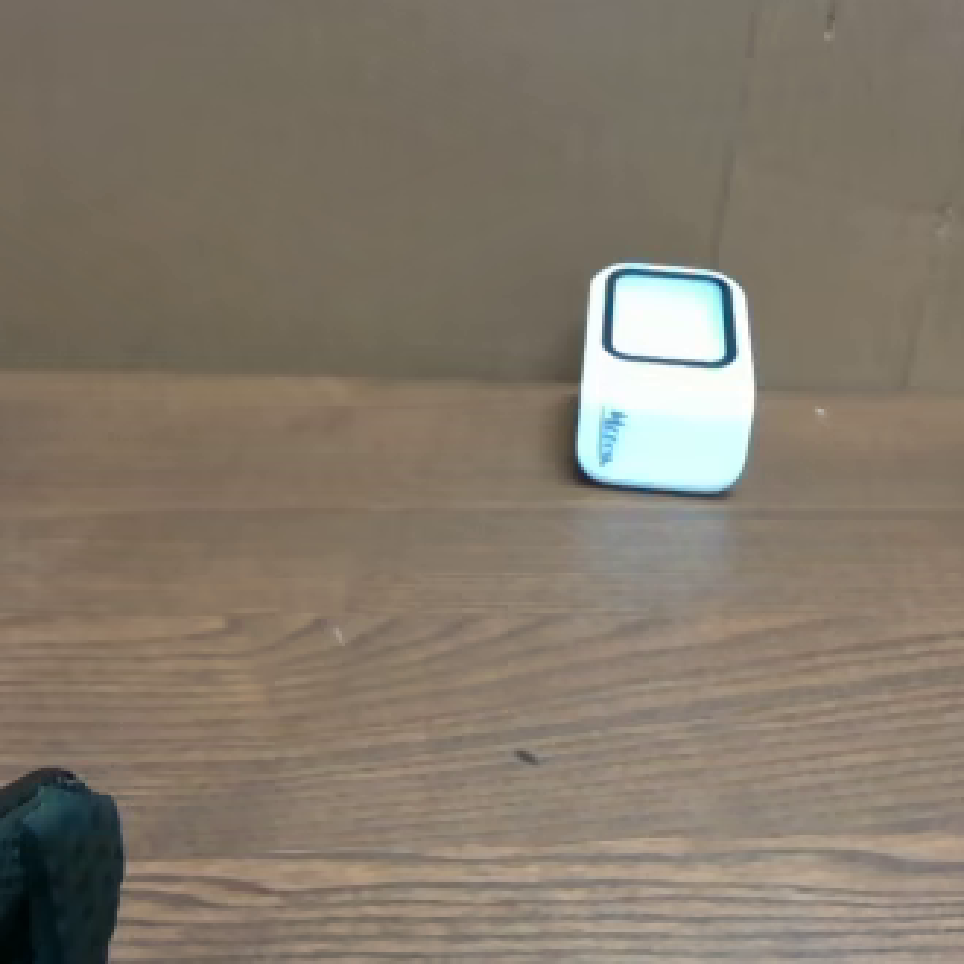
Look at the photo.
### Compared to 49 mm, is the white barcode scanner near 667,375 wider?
Yes.

